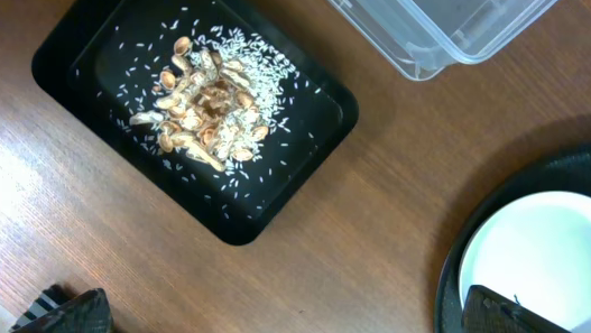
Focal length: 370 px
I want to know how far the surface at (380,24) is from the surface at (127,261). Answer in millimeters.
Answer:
~364 millimeters.
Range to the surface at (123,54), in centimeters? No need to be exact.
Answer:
~37 centimeters.
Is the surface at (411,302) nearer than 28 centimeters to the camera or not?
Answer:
No.
